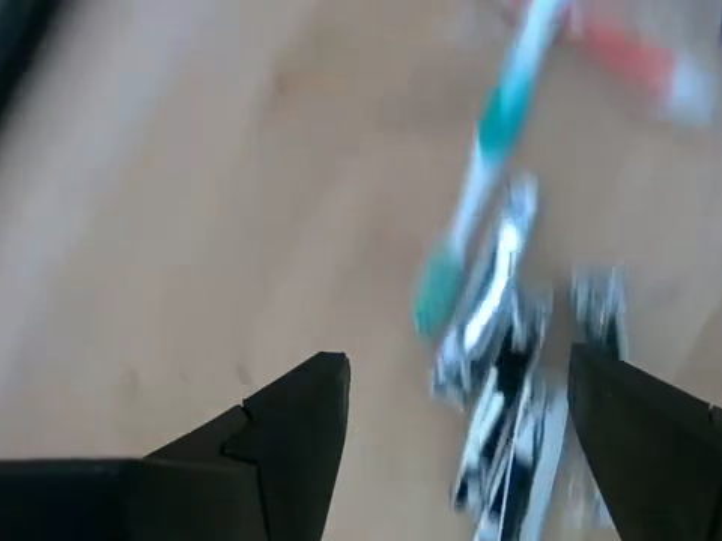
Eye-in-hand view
Query: How far is the nearby green-tipped toothbrush at (491, 151) from where the picture was taken?
Result: That's 16 centimetres.
Query: distance from camera to pixel (223, 287)?
Result: It's 20 centimetres away.
Query: Estimate the camera's range to pixel (330, 395).
Result: 9 centimetres.
Query: What depth does the camera see pixel (548, 435) at?
Result: It's 15 centimetres away.
Query: Measure how far the nearby green-tipped toothbrush at (491, 151) and pixel (274, 199) are from each other.
Result: The distance is about 9 centimetres.
Query: How far away from the viewer does pixel (471, 511) sit?
Result: The depth is 16 centimetres.
